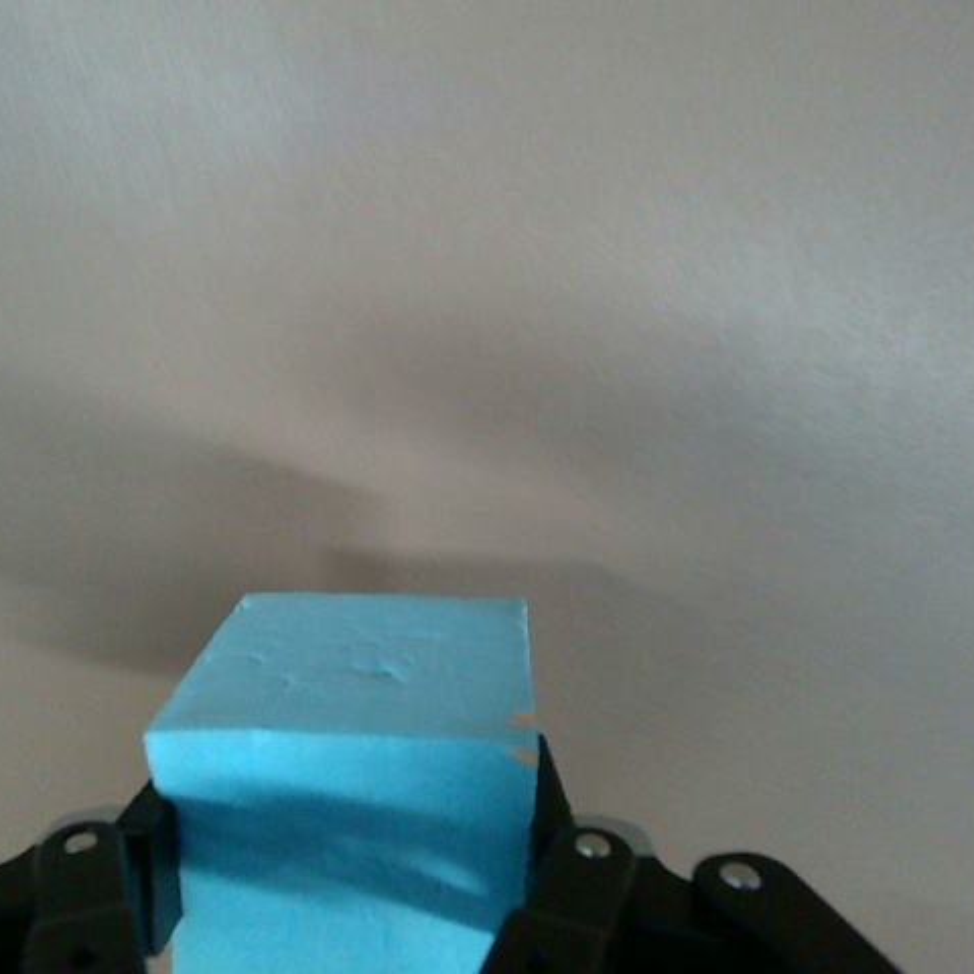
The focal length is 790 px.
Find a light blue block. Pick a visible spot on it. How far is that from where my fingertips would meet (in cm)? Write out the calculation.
Where the fingertips would meet: pixel (364, 793), depth ≈ 16.4 cm
Light blue block: pixel (341, 751), depth ≈ 11.9 cm
Ahead = object depth - fingertip depth = 11.9 - 16.4 = -4.5 cm
Right of the fingertips ≈ -0.1 cm
Down from the fingertips ≈ -2.4 cm
Total distance = √(ahead² + right² + down²) = √((-4.5)² + (-0.1)² + (-2.4)²) = 5.1 cm
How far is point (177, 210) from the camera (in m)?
0.197
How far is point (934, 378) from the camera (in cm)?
21.8
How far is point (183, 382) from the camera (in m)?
0.211
